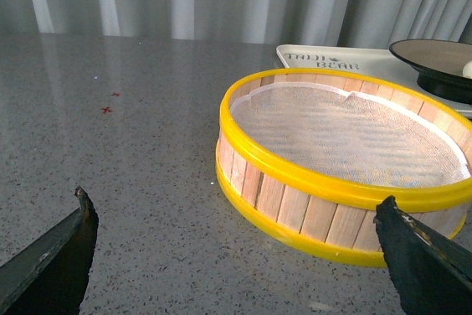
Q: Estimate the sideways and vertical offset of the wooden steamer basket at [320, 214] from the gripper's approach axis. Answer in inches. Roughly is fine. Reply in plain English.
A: Shift 3in right and 3in down.
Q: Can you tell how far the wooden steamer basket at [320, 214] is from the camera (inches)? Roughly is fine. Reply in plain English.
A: It's 9in away.
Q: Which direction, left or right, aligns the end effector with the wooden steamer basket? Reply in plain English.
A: The answer is right.
